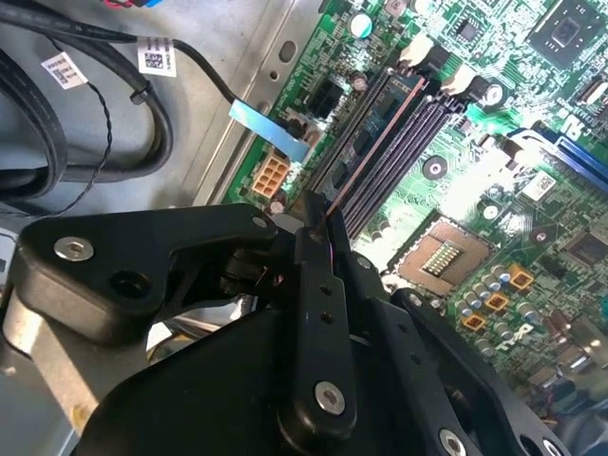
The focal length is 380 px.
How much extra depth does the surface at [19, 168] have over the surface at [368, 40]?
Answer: Roughly 1.5 inches.
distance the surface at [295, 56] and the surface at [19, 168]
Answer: Roughly 5.9 inches.
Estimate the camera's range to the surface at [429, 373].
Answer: Roughly 3.1 inches.
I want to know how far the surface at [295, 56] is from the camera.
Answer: Roughly 6.4 inches.
